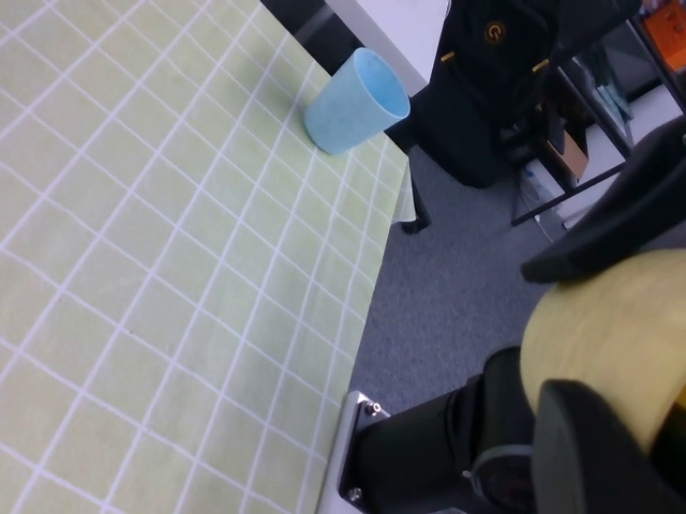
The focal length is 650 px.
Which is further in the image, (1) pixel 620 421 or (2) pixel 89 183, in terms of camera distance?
(2) pixel 89 183

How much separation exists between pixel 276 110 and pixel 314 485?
451 mm

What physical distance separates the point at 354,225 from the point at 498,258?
2.583 metres

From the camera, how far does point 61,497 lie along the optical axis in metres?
0.398

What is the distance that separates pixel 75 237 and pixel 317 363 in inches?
10.07

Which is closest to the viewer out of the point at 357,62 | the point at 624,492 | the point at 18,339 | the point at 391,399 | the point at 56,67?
the point at 624,492

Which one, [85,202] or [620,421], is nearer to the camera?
[620,421]

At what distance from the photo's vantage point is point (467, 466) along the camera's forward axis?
47.4 centimetres

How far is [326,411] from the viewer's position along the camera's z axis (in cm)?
61.2

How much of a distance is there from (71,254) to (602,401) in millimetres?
447

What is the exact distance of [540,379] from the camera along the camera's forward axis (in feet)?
0.483

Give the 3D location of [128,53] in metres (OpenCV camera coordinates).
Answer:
(-0.210, -0.206, 0.638)

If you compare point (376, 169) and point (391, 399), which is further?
point (391, 399)

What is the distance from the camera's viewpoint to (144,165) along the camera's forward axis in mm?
580

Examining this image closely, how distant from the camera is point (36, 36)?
558 millimetres

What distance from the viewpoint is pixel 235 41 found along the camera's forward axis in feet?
2.626

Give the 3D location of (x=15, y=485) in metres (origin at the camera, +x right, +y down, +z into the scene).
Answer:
(-0.191, 0.129, 0.381)

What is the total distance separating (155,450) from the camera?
45.9 centimetres

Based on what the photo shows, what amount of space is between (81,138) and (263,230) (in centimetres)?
19.5

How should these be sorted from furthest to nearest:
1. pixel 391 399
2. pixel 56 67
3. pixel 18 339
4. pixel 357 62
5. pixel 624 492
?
1. pixel 391 399
2. pixel 357 62
3. pixel 56 67
4. pixel 18 339
5. pixel 624 492

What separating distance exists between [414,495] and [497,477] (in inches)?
4.60

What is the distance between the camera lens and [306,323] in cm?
65.0

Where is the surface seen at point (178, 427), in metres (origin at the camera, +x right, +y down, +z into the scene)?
(-0.122, 0.120, 0.481)
